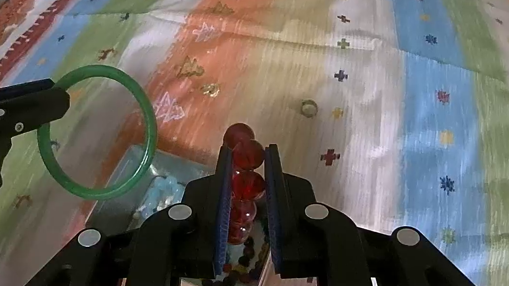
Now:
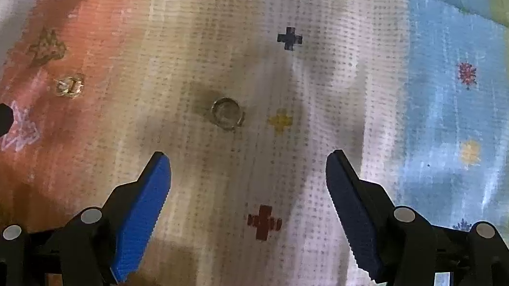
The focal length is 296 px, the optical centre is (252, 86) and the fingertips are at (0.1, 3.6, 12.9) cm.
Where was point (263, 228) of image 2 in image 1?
[329, 159]
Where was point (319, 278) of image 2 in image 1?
[361, 189]
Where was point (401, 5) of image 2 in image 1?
[401, 60]
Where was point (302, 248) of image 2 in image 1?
[351, 170]
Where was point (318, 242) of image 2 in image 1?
[359, 169]
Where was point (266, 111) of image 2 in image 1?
[329, 108]
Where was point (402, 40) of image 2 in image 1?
[401, 78]
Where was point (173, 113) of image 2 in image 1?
[278, 109]
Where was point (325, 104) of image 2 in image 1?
[360, 107]
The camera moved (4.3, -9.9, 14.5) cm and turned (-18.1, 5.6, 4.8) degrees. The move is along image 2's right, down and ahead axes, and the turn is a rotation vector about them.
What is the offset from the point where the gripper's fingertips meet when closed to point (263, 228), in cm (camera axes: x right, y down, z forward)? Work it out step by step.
Match in image 1: (329, 159)
Lens distortion: noticeable, but triangulation still works here
Without the rotation = (329, 159) rotated by (18.1, -5.6, -4.8) degrees = (299, 58)
Parallax in y = 58 - 228 = -170 px
Pixels from centre = 58 - 86 = -28 px
Depth = (focal length * move down - pixels from centre * move ahead) / parallax = (296 * (-9.9) - (-28) * 14.5) / (-170) = (-2930.4 - (-406)) / (-170) = -2524.4 / (-170) = 14.8 cm
Right of the camera ≈ 0.6 cm
Down from the camera ≈ 7.7 cm
From the fingertips = (right, down, depth) - fingertips = (0.6, 7.7, 14.8) - (0.1, 3.6, 12.9) = (0.5, 4.1, 1.9) cm
Would closing now pinch that exact spot? no
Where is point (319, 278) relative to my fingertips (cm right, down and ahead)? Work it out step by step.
Match in image 1: (361, 189)
Lens distortion: too large to triangulate
Estimated depth ≈ 13.4 cm
Right of the camera ≈ 3.7 cm
Down from the camera ≈ 10.5 cm
From the fingertips = (right, down, depth) - fingertips = (3.7, 10.5, 13.4) - (0.1, 3.6, 12.9) = (3.6, 6.9, 0.5) cm
Would closing now pinch that exact spot? no
